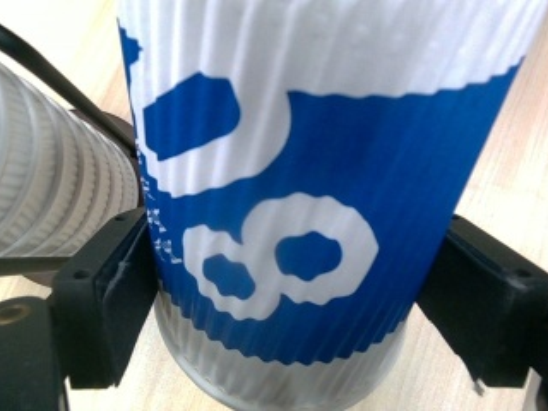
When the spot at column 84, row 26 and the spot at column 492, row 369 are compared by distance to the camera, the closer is the spot at column 492, row 369.
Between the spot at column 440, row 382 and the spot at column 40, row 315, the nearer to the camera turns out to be the spot at column 40, row 315.
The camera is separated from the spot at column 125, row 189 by 19.2 centimeters.
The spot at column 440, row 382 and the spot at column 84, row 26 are 31.1 centimeters apart.
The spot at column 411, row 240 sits 6.2 centimeters from the camera.
